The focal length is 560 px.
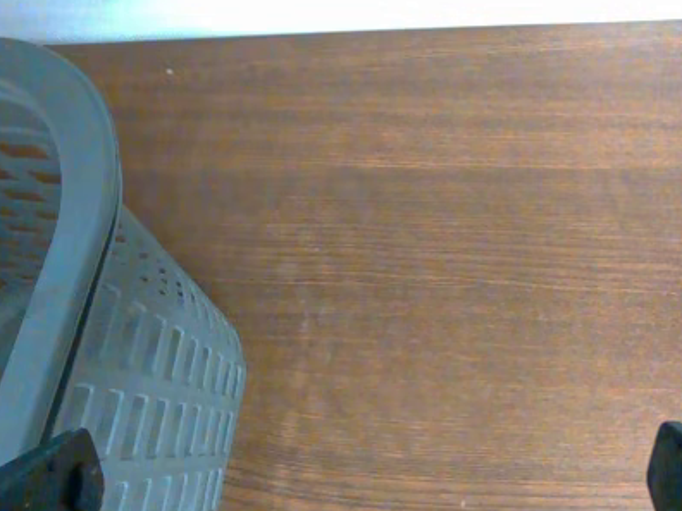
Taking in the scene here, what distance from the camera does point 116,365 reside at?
23.3cm

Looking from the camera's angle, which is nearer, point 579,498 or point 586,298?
point 579,498

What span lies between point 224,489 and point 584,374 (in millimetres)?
279

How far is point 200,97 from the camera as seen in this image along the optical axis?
55.9 centimetres

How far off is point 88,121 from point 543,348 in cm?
33.7

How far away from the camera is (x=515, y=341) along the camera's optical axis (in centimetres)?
41.4

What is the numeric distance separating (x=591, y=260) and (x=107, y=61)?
51.7 centimetres

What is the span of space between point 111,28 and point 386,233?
14.90 inches

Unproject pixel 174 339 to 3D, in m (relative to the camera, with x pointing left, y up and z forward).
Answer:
(0.085, -0.043, 0.294)

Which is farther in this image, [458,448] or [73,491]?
[458,448]

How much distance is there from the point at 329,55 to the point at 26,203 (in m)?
0.321

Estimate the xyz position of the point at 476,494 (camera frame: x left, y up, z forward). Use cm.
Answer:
(-9.5, -16.7, 38.2)

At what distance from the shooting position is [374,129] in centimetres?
50.5

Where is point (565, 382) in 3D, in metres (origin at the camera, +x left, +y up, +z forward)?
(-0.164, -0.093, 0.396)

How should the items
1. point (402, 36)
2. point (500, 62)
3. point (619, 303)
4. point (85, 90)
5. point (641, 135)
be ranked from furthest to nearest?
point (402, 36)
point (500, 62)
point (641, 135)
point (619, 303)
point (85, 90)

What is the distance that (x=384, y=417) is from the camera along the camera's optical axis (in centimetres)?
41.5

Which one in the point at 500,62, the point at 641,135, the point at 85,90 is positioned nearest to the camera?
the point at 85,90

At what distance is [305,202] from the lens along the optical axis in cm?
49.4

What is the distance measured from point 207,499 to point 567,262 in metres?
0.314

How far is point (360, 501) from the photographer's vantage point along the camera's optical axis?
39.8cm

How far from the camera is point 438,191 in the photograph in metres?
0.470

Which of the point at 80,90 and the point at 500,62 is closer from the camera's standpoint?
the point at 80,90

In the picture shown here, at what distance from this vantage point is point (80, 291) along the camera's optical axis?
17.6 centimetres
